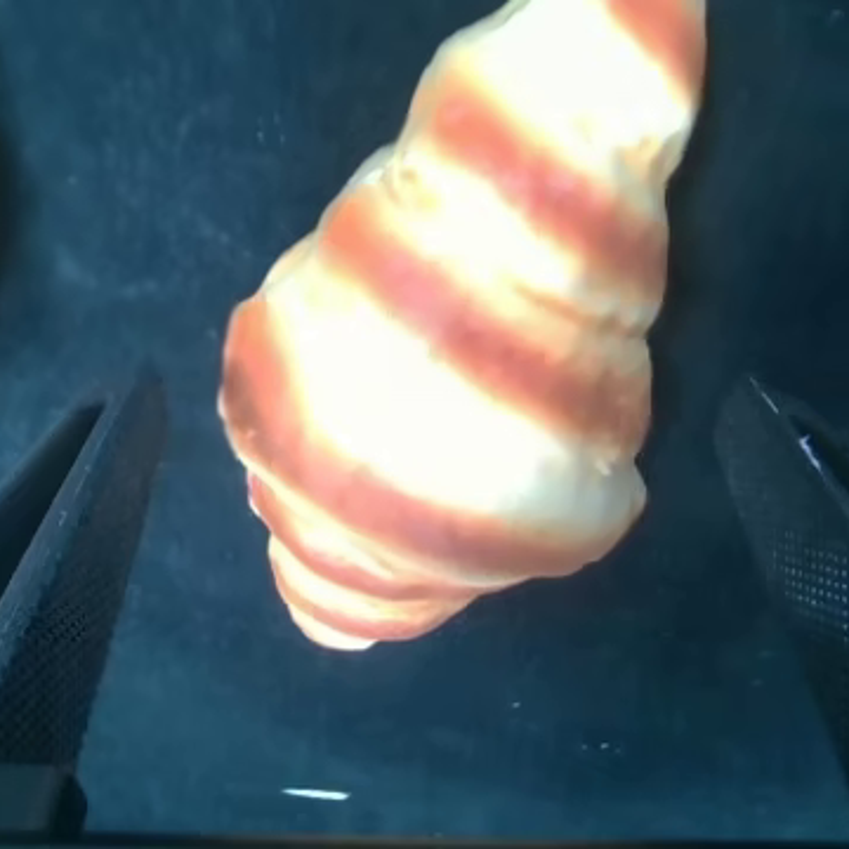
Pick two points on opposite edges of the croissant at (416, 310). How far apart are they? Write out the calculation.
Actual size: about 6.8 cm
Opposite edges: (260, 289), (648, 342)
Size in the image = sqrt((648 - 260)^2 + (342 - 289)^2) = 392 px
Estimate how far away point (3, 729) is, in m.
0.07
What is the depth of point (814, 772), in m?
0.21
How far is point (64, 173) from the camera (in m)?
0.15
